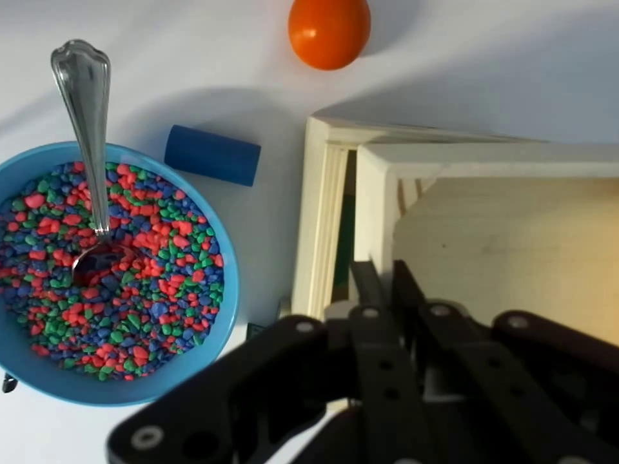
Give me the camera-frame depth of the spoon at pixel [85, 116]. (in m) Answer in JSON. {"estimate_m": 0.226}
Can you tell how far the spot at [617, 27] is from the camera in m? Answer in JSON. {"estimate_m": 0.341}
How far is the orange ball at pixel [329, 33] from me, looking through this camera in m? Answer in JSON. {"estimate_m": 0.282}
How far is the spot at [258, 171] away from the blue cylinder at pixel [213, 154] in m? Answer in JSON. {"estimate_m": 0.044}
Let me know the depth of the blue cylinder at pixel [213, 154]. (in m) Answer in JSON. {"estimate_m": 0.310}
